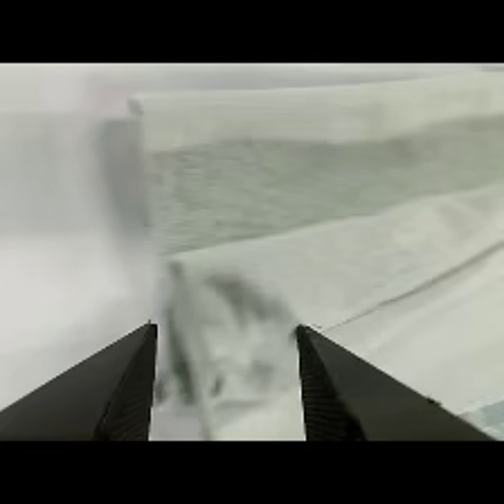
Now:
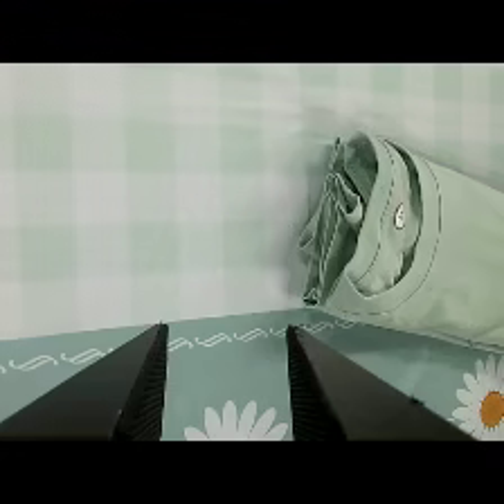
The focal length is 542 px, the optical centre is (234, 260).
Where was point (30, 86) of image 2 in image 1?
out of view
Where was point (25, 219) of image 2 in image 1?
out of view
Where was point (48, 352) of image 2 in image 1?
out of view
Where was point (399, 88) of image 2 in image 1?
out of view
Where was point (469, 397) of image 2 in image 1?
out of view
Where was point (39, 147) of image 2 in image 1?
out of view
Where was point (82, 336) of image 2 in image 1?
out of view
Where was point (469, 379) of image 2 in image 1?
out of view
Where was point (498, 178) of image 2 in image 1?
out of view
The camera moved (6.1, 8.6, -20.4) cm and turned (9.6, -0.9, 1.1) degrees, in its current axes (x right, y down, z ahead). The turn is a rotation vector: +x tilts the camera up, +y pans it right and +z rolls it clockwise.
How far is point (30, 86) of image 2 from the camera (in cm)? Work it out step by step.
Match in image 1: out of view, so can't triangulate
Depth: about 36.9 cm
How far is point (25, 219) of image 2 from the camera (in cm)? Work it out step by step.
Match in image 1: out of view, so can't triangulate
Depth: about 37.2 cm
